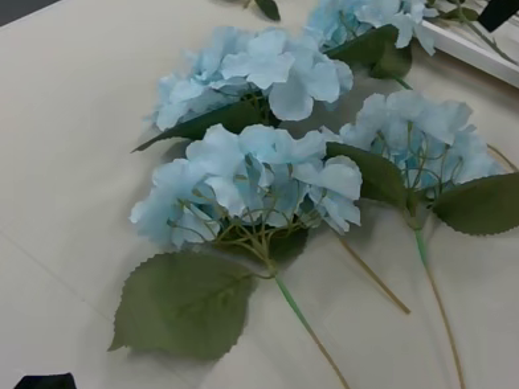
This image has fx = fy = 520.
Is a right pan the correct fix for the green leaf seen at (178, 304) being off-centre?
Answer:
no
Starting from the centre of the picture, which direction leads toward the green leaf, right or left?
Answer:
left
